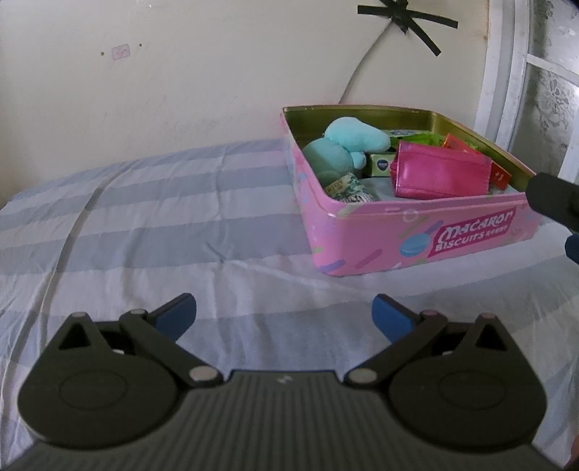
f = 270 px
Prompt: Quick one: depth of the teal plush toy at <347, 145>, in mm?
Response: 287 mm

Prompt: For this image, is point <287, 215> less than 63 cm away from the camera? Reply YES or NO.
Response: YES

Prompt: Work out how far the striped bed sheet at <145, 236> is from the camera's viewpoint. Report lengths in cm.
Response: 27.5 cm

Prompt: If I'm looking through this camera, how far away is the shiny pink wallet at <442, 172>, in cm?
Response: 21.5 cm

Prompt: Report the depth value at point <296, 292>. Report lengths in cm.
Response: 21.4 cm

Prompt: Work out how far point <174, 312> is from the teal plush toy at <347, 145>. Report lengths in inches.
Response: 10.0 in

